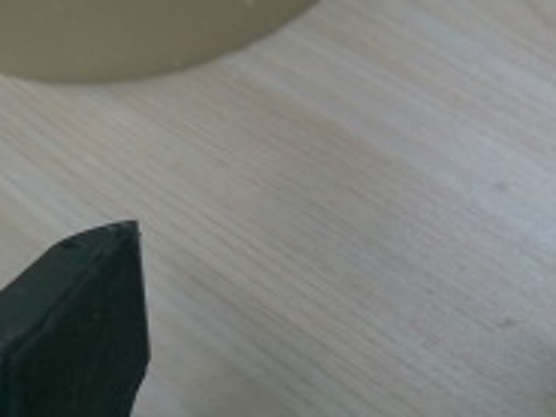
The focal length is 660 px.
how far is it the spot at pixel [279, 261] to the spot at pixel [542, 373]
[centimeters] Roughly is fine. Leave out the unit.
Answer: 5
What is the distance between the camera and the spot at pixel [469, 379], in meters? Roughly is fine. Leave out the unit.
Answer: 0.11
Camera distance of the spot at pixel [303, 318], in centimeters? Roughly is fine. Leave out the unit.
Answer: 12
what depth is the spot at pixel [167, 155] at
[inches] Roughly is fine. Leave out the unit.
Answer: 6
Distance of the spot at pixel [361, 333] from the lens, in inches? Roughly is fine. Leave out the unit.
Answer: 5
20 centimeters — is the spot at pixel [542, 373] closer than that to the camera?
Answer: Yes
